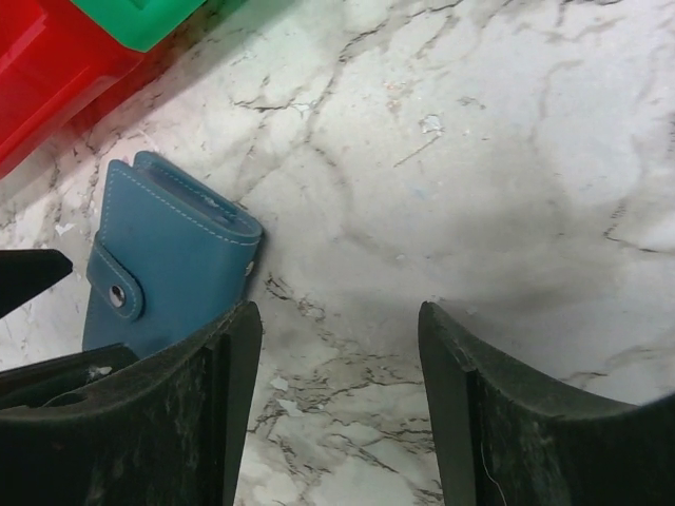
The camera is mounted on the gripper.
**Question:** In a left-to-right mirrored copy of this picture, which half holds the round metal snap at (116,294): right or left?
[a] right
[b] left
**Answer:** [a]

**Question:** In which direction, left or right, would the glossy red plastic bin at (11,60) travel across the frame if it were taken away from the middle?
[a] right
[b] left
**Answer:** [b]

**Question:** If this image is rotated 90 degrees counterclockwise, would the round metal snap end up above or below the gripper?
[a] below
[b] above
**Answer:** [a]

